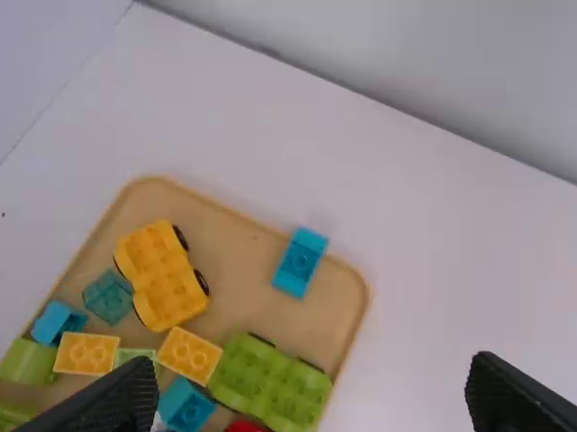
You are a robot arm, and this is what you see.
Would nudging the yellow block @ x=184, y=353 leftward in the camera's view give it more room from the blue block @ x=293, y=278?
yes
If the frame were rotated by one half-turn, where would the blue block @ x=293, y=278 sit relative to the blue brick @ x=184, y=409, right or left?
left
To come at the yellow block @ x=184, y=353 from its side facing the gripper, should you approach it from its left or right, in the camera's view?
right
